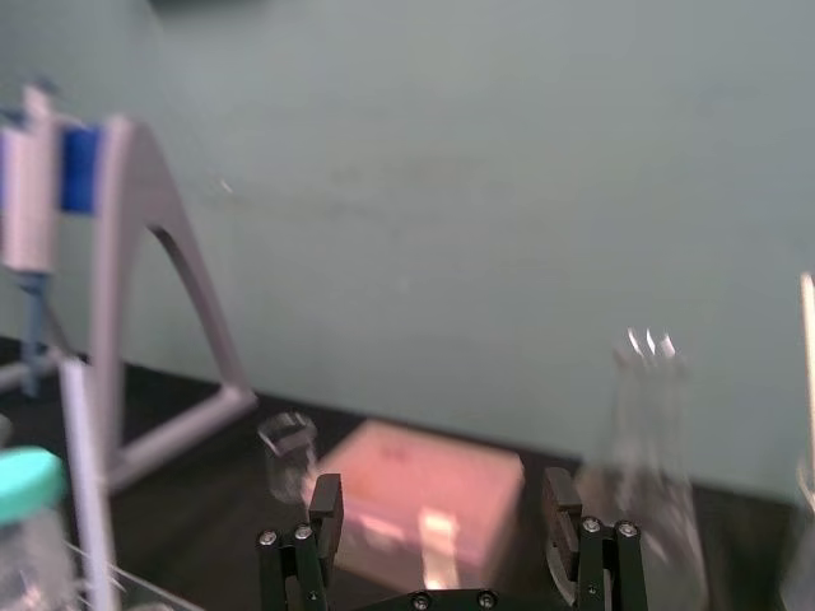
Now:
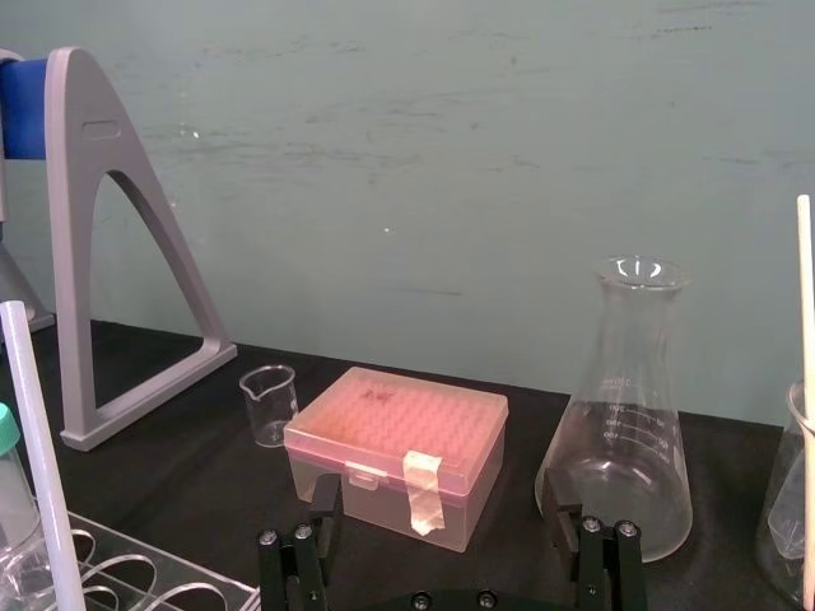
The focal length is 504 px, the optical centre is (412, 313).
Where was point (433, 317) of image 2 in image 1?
[447, 370]
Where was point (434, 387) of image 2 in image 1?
[450, 447]
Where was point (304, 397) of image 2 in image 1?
[322, 451]
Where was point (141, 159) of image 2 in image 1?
[182, 217]
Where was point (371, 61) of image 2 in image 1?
[397, 127]
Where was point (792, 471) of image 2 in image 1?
[806, 552]
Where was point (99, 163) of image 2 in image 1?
[142, 219]
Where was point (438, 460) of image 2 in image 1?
[453, 520]
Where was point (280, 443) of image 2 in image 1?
[298, 498]
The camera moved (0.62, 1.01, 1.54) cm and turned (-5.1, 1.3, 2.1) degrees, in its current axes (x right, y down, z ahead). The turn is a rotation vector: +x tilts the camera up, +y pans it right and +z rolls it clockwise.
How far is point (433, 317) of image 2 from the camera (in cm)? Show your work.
In image 1: (447, 370)
Lens distortion: small
With the camera's turn undone = (447, 370) rotated by (5.1, -1.3, -2.1) degrees = (437, 324)
Shift in y = 324 - 317 = 7 px, too small to triangulate
Depth by eye ≈ 73.6 cm
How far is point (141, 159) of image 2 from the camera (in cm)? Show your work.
In image 1: (182, 217)
Lens distortion: small
With the camera's turn undone = (182, 217) rotated by (5.1, -1.3, -2.1) degrees = (159, 177)
Shift in x = 159 - 141 = 18 px
Pixels from centre = 159 - 412 = -253 px
Depth = (focal length * move right - pixels from centre * move ahead) / shift = (504 * 0.62 - (-253) * 1.54) / 18 = (312.48 - (-389.62)) / 18 = 702.1 / 18 = 39.0 cm
